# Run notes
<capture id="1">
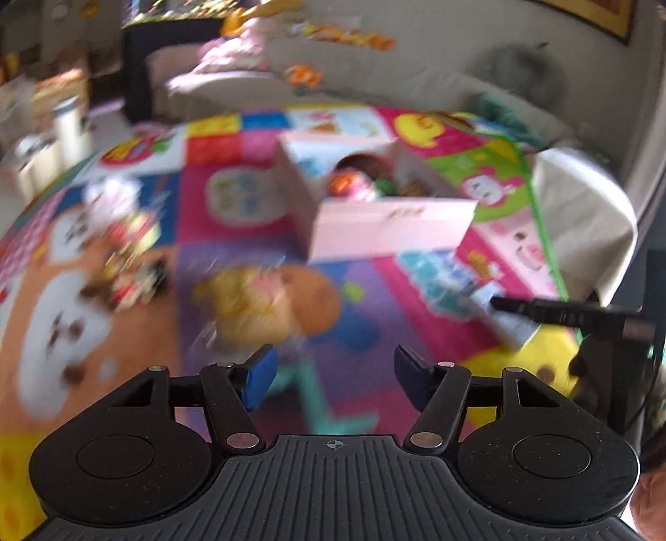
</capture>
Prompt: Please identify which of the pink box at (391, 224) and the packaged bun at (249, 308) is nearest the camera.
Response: packaged bun

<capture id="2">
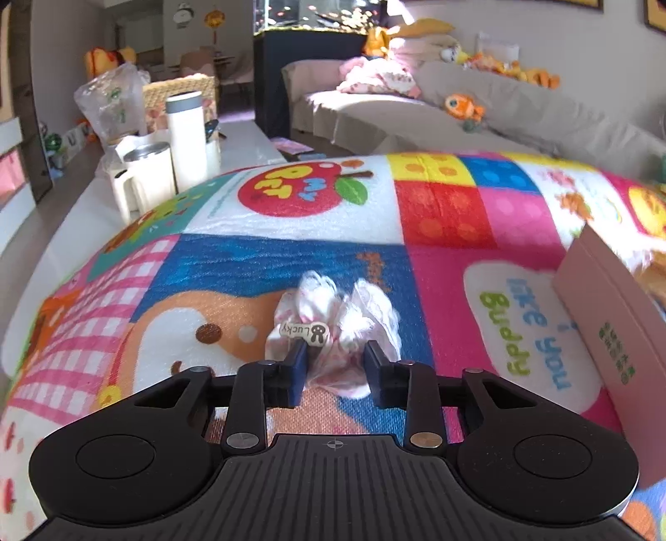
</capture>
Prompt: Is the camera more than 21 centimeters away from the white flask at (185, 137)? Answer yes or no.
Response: Yes.

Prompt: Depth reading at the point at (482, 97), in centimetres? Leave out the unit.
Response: 118.0

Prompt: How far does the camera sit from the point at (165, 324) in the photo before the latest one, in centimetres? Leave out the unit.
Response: 22.2

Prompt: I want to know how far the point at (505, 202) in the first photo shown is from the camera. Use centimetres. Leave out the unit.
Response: 47.3

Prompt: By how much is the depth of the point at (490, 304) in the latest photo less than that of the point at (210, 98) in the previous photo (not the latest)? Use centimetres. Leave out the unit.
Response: 94.2

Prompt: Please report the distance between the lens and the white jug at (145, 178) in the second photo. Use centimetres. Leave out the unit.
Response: 43.4

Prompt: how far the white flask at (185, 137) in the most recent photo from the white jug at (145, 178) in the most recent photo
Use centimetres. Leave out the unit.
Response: 9.5

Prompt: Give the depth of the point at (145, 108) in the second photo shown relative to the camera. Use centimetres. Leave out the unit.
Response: 55.4

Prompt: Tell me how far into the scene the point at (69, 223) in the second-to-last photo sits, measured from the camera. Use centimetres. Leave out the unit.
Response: 27.9

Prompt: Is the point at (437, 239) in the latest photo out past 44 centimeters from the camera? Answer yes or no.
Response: No.

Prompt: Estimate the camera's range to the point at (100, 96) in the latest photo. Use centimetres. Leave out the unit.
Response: 47.5

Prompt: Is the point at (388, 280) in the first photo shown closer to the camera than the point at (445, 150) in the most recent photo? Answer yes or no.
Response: Yes.

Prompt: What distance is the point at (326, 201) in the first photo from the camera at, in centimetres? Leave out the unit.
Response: 26.6

